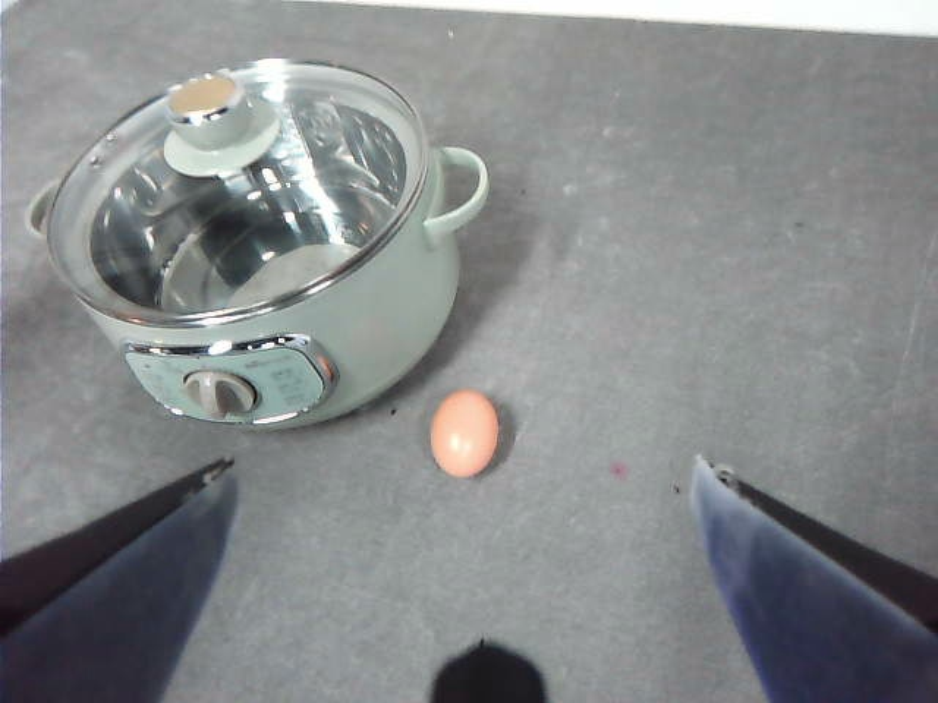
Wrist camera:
A gripper sweeps horizontally across the image from the right edge to the left edge. Which does it pass first, the lid at (245, 189) or the egg at (463, 431)?
the egg
Drawing a vertical line through the egg at (463, 431), how many of the lid at (245, 189) and the egg at (463, 431) lie strictly to its right in the picture: none or one?
none
If the right side of the image is trimmed away right up to the gripper, is the knob at (223, 394) removed?
no
Using screen coordinates where y increases downward, is the dy needed to move a cursor from the lid at (245, 189) to the egg at (463, 431) positive or negative?
positive
If the knob at (223, 394) were slid sideways to the nearer side edge of the photo, which edge would it reach, right or left?
left
